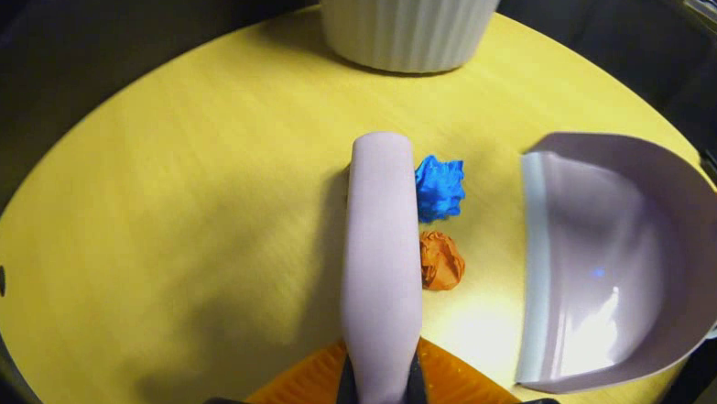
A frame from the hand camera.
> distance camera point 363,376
Estimated at 4 inches.
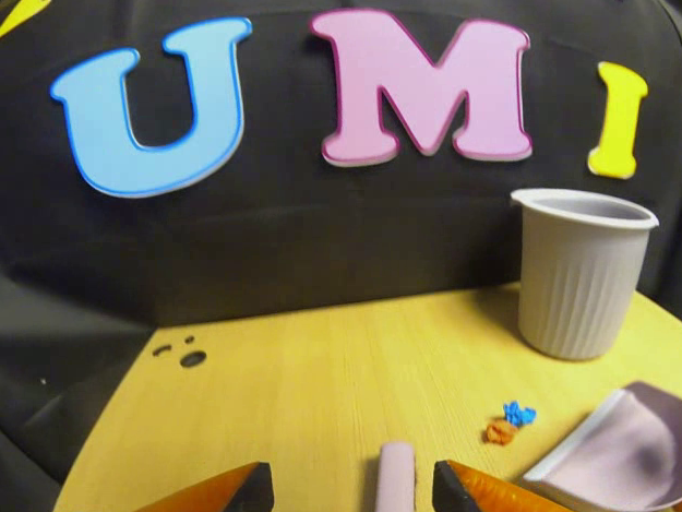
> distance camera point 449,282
Estimated at 24 inches.
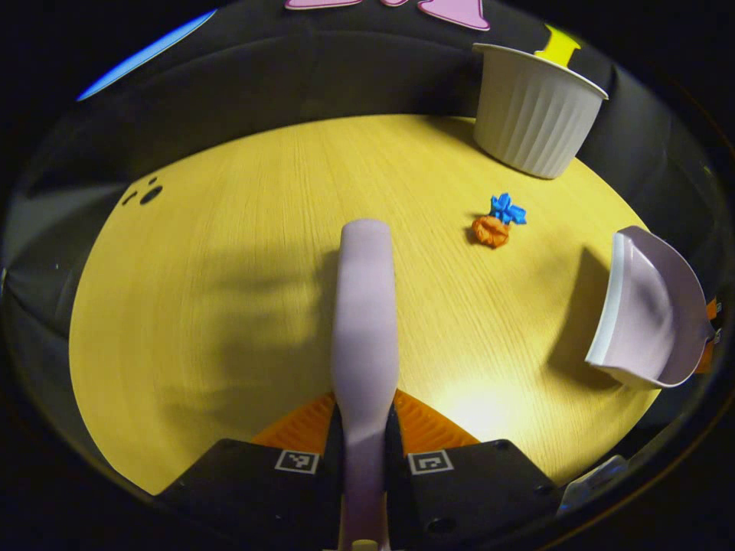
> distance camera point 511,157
Estimated at 11 inches.
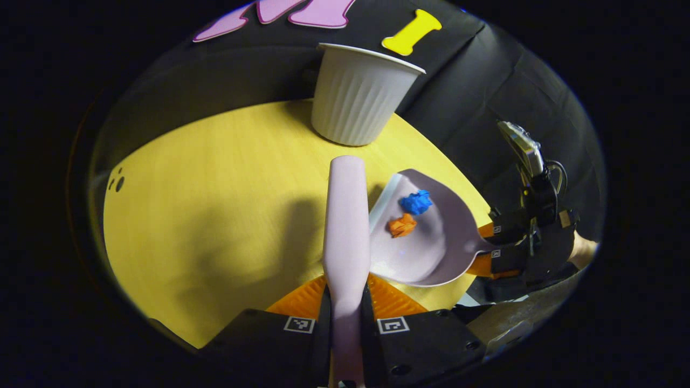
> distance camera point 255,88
Estimated at 12 inches.
